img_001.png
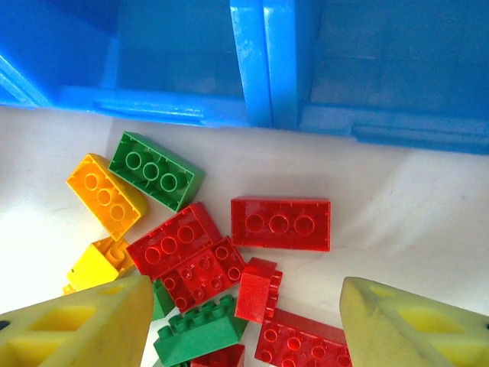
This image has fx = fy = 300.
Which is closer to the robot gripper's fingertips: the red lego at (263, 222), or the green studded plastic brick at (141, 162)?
The red lego
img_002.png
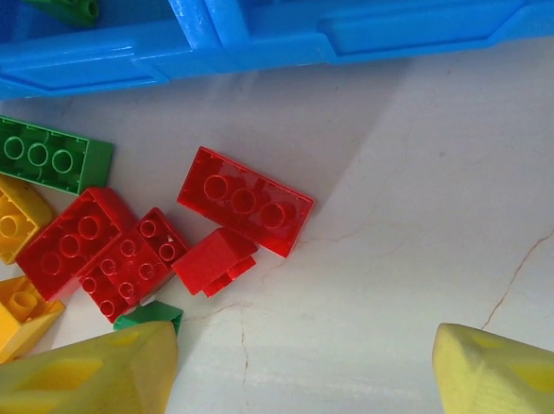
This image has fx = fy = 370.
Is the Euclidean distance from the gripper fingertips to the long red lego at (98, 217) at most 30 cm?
Yep
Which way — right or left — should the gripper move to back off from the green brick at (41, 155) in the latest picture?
Right
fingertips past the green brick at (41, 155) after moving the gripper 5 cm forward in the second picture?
Nope
